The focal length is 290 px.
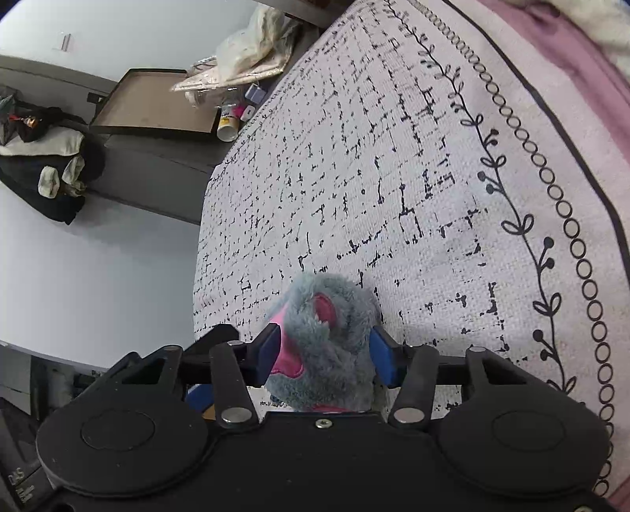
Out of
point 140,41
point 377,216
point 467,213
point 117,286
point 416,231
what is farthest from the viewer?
point 117,286

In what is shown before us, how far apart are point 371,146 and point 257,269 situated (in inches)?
8.62

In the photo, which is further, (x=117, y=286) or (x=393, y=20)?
(x=117, y=286)

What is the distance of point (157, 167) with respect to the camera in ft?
4.035

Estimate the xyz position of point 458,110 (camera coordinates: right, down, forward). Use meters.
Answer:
(0.095, -0.106, 0.172)

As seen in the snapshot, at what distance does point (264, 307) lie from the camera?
34.8cm

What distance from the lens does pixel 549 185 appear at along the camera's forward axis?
4.94 inches

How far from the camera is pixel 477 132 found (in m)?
0.158

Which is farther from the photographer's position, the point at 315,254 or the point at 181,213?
the point at 181,213

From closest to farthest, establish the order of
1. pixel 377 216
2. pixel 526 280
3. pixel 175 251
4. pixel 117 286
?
1. pixel 526 280
2. pixel 377 216
3. pixel 117 286
4. pixel 175 251

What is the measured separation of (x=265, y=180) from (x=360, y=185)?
0.232 metres

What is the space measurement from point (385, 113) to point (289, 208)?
0.163m

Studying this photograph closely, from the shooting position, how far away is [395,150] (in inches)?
8.59

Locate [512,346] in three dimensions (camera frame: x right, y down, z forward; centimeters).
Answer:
(10.0, 4.5, 12.8)

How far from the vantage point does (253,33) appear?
1.848 feet

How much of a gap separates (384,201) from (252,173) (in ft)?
1.087

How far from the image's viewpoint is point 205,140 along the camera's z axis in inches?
29.69

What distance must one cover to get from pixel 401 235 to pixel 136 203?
1.699m

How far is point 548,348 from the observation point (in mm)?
114

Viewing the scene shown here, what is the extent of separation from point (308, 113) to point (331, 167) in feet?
0.429

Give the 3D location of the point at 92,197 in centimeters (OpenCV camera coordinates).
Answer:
(-130.2, -35.5, 125.6)

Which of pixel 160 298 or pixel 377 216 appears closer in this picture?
pixel 377 216

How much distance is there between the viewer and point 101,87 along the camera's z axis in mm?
756
